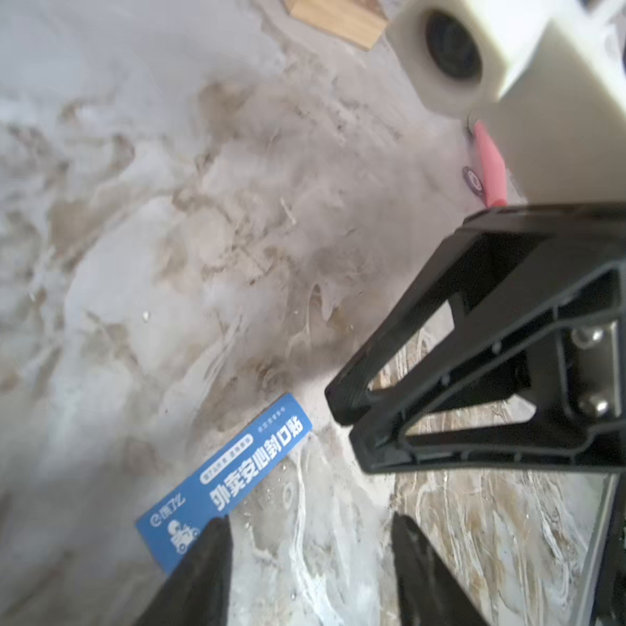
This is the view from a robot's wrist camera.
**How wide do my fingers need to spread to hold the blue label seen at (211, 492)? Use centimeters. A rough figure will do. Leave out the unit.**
2

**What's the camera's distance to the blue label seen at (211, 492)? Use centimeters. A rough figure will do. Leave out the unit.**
13

